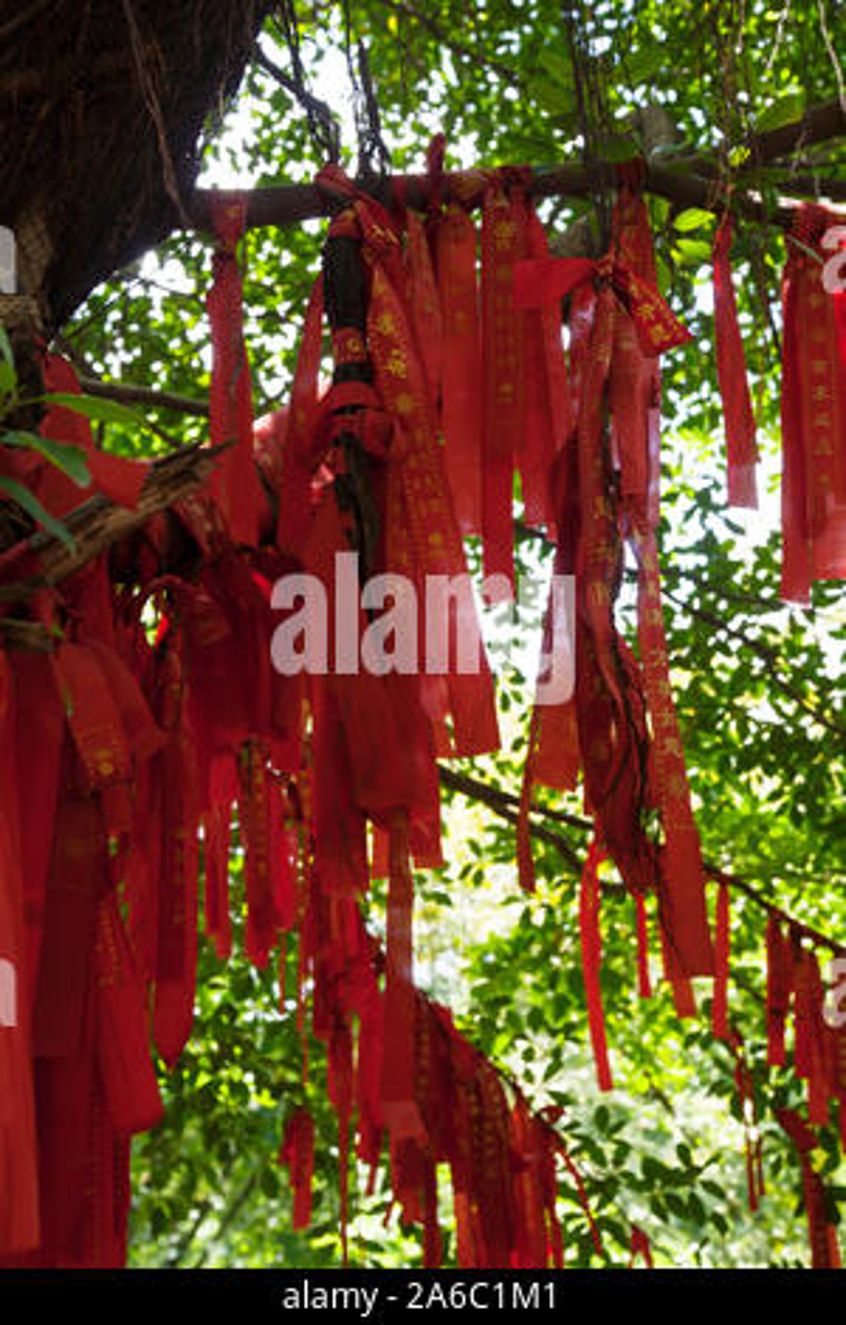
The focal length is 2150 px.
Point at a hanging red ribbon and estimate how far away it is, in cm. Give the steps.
Pixel: (500, 376)
Edges: (500, 179), (500, 596)
Size in the image = 596 − 179 = 417 px
True size ≈ 52.0 cm
Depth = focal length × true size / size in the image = 2150 × 52.0 / 417 = 268.1 cm
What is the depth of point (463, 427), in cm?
268.6
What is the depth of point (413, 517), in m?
2.324
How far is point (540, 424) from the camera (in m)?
2.745
